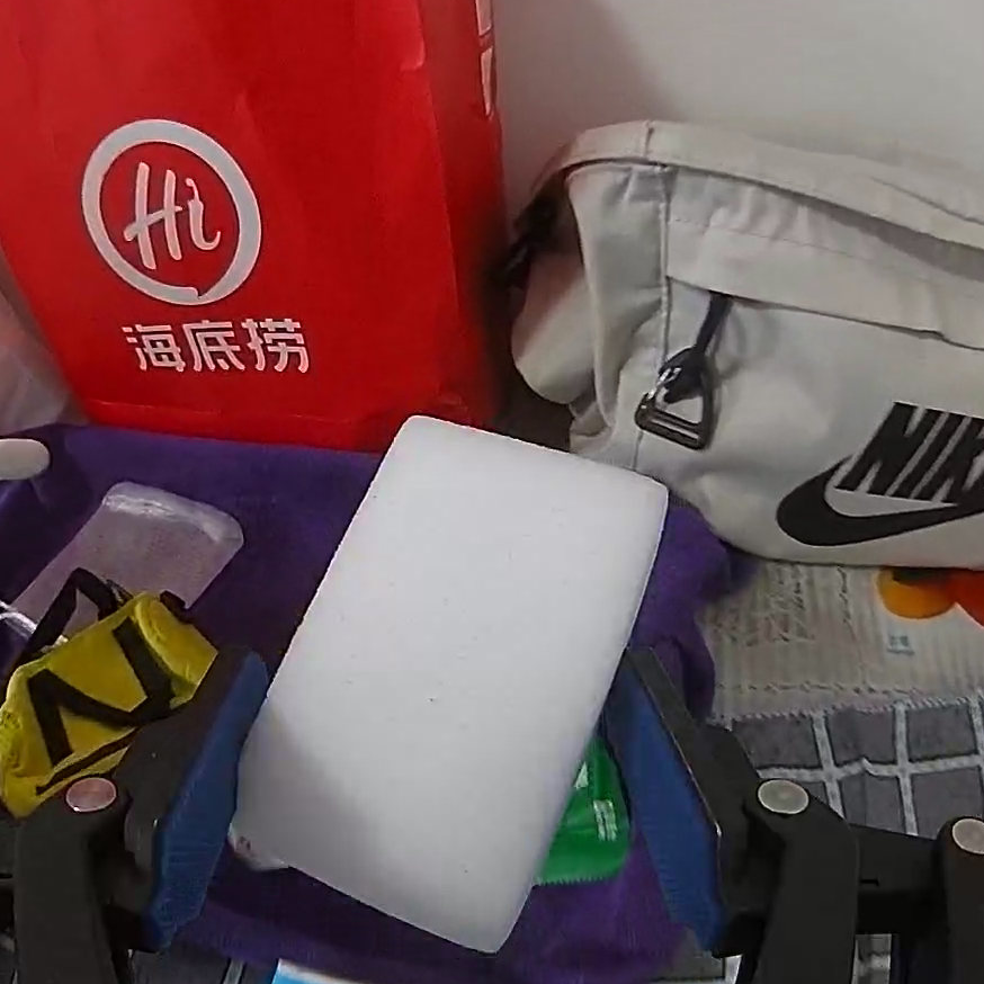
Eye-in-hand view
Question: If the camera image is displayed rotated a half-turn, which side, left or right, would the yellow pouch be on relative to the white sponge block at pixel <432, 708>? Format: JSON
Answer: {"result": "right"}

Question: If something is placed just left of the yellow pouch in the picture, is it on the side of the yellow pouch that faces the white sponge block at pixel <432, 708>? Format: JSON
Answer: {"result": "no"}

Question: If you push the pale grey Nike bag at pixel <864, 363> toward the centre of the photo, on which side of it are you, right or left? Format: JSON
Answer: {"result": "right"}

